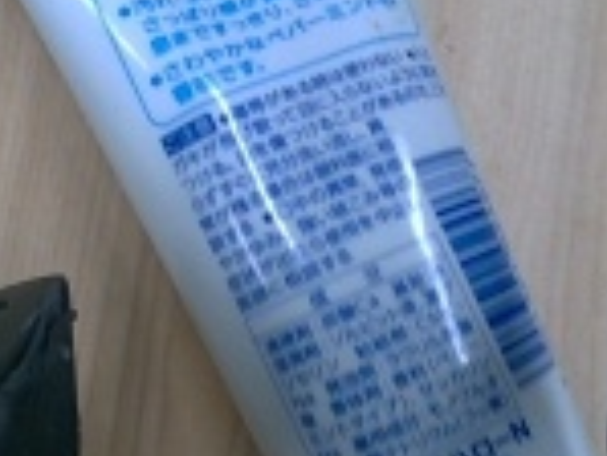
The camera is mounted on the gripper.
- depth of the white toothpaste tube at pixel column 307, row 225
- 4.4in
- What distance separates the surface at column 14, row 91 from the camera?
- 5.1in
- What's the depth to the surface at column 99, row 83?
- 4.7in
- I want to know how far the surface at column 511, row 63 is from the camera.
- 5.9in
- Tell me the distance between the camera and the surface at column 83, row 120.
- 5.2in
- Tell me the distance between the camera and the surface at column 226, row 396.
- 5.3in
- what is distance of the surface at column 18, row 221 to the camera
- 5.1in
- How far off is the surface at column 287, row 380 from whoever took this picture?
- 4.4in
